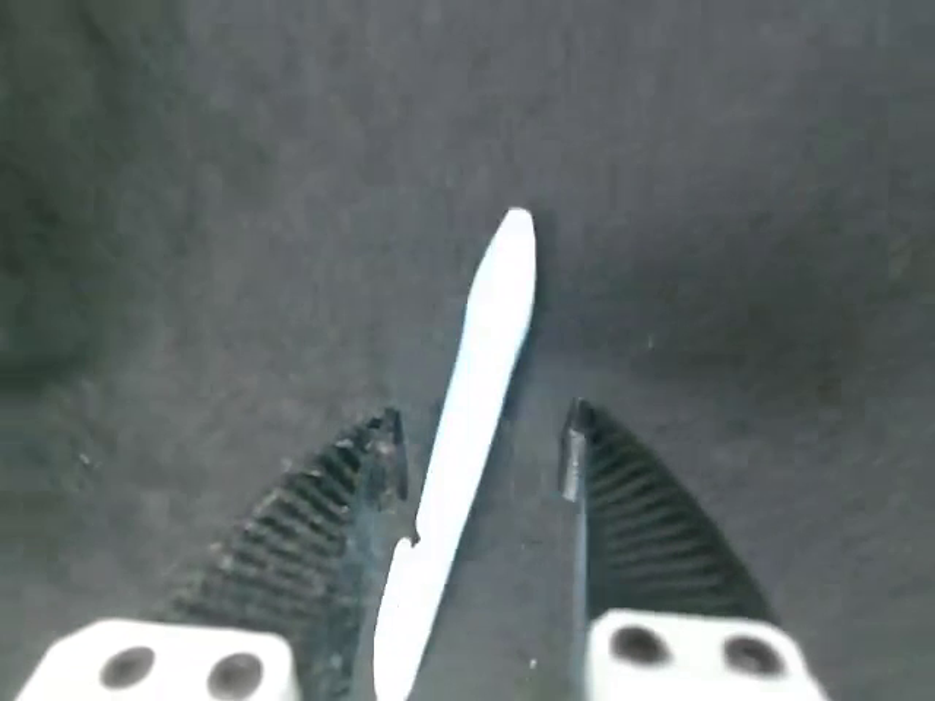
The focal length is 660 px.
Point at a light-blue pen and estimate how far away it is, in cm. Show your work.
Location: (488, 320)
Edges: (432, 449), (486, 465)
Size in the image = √((486 - 432)² + (465 - 449)²) = 56 px
True size ≈ 1.2 cm
Depth = focal length × true size / size in the image = 660 × 1.2 / 56 = 14.1 cm
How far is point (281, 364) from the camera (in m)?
0.142
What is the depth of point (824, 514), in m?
0.153
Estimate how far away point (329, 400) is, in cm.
14.6
